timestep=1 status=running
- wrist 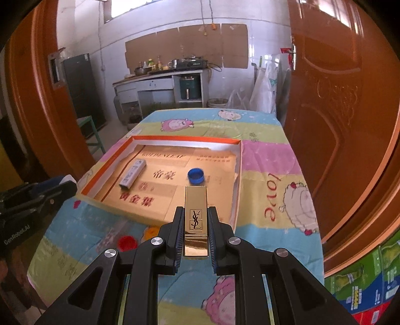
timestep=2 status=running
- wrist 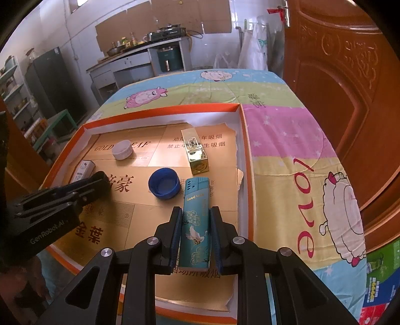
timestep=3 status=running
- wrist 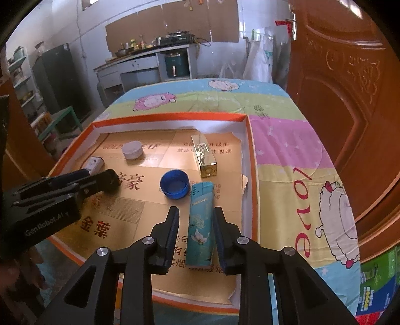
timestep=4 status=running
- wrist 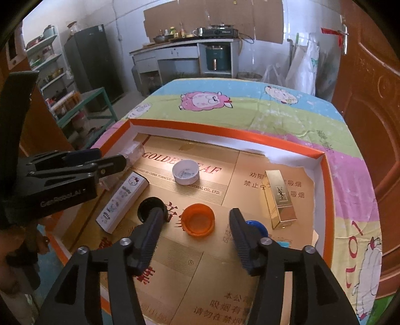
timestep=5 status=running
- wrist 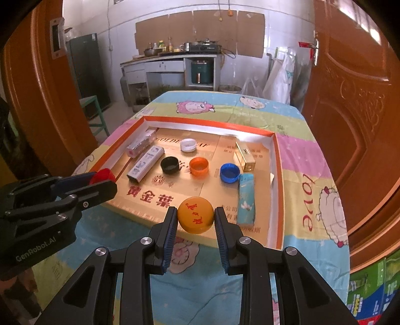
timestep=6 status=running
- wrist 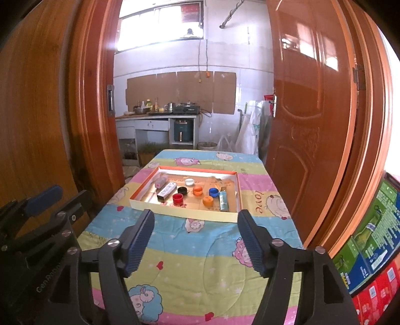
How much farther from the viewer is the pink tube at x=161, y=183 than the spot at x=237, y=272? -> About 0.254 m
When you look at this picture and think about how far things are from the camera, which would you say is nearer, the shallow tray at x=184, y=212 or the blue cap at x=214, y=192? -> The shallow tray
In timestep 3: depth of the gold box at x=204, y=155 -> About 0.169 m
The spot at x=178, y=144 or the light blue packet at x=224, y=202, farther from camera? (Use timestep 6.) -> The spot at x=178, y=144
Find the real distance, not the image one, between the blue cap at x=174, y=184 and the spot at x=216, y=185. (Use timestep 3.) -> About 0.045 m
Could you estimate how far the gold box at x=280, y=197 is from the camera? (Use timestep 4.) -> About 0.127 m
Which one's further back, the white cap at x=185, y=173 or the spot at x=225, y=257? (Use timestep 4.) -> The white cap at x=185, y=173
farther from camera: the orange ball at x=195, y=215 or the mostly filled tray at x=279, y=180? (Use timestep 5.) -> The mostly filled tray
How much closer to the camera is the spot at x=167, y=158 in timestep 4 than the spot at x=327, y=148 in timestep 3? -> 0.233 m
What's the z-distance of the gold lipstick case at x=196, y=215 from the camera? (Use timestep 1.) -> About 0.109 m
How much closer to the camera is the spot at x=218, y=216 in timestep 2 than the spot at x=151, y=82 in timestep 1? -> 1.417 m
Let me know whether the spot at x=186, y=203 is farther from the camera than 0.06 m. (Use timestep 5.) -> Yes
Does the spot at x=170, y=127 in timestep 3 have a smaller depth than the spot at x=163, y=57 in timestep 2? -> Yes
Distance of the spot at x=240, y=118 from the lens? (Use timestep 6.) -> About 2.170 m
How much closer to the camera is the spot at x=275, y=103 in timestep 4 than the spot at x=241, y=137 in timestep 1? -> 0.130 m
